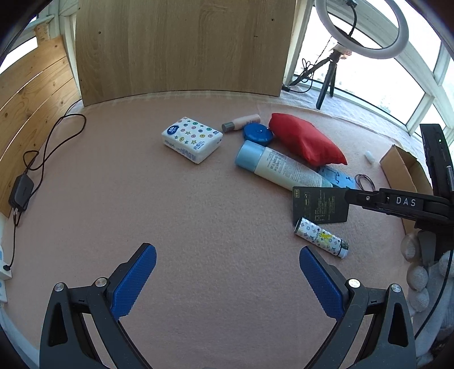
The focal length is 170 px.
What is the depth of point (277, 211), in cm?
20.7
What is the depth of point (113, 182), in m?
0.206
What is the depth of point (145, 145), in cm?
24.7
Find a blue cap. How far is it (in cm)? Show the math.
Location: (249, 154)
Edge pixels: (239, 150), (259, 160)
Size in pixels = √((259 - 239)² + (160 - 150)²) = 22 px
Real size ≈ 2.8 cm
Depth = focal length · real size / size in pixels = 170 · 2.8 / 22 = 21.6 cm
